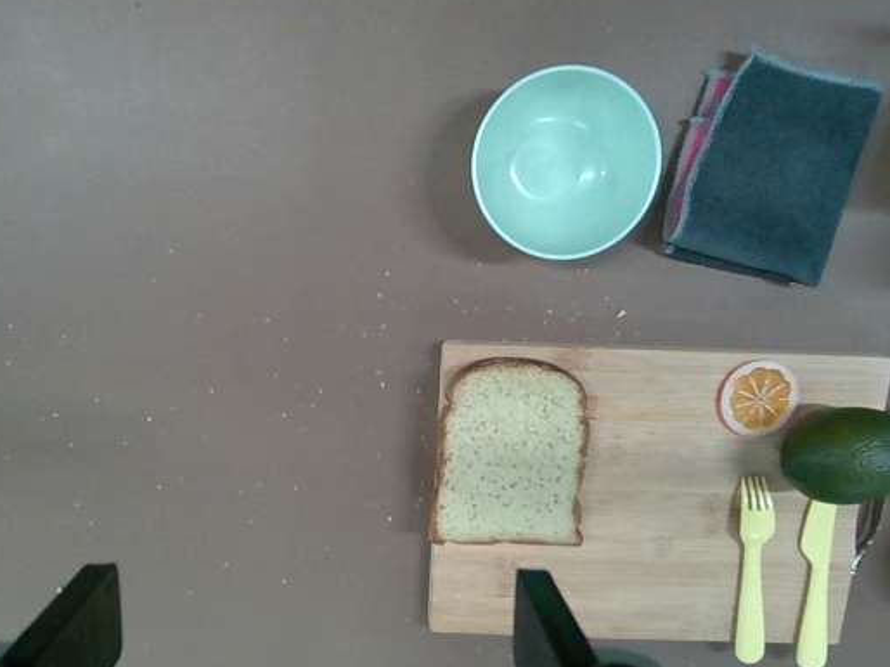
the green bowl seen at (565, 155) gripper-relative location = right by 5.9in, up by 6.0in, forward by 12.3in
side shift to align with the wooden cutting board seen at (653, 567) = right by 9.3in
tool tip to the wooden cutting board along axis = 13.3in
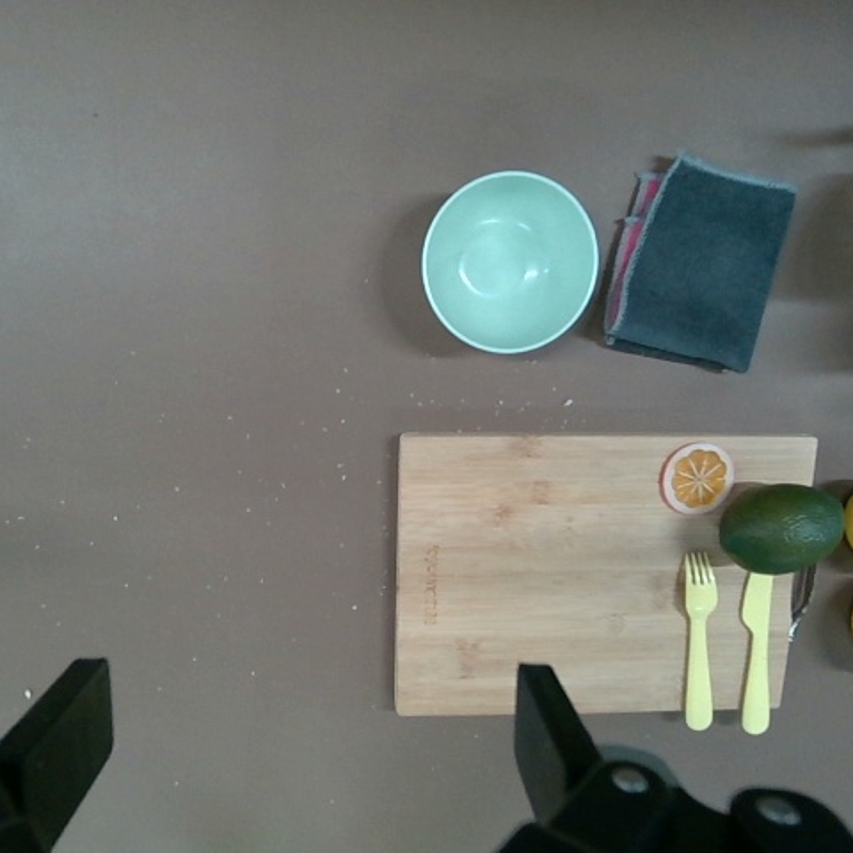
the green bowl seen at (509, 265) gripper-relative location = right by 4.7in, up by 5.5in, forward by 13.9in
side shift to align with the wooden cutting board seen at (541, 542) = right by 6.0in
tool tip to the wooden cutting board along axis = 14.5in
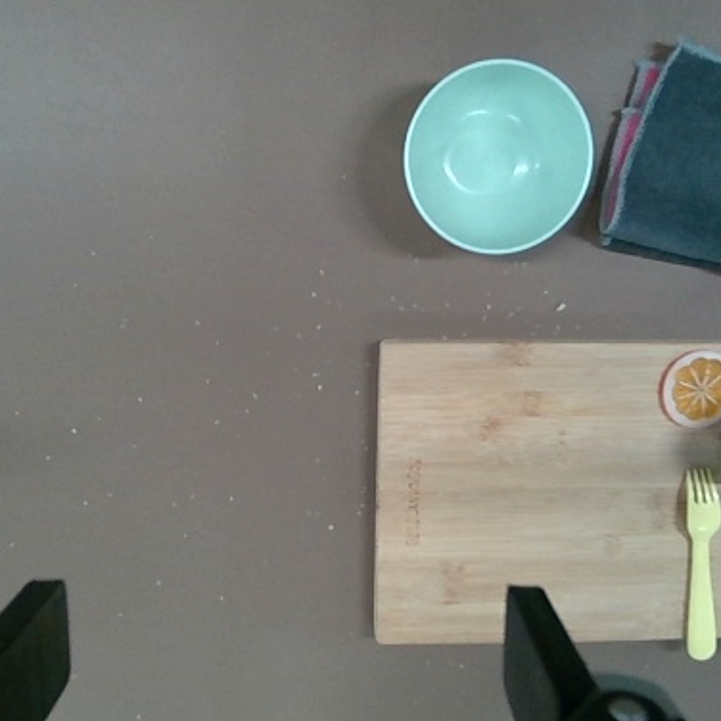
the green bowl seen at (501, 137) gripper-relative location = right by 4.8in, up by 6.0in, forward by 13.8in
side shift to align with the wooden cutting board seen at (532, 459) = right by 6.0in
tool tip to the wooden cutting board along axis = 14.6in
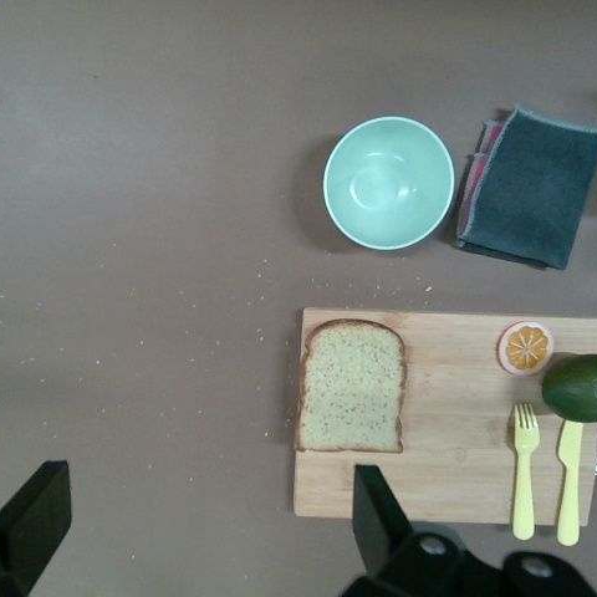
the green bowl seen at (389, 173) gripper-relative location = right by 6.1in, up by 5.8in, forward by 12.9in
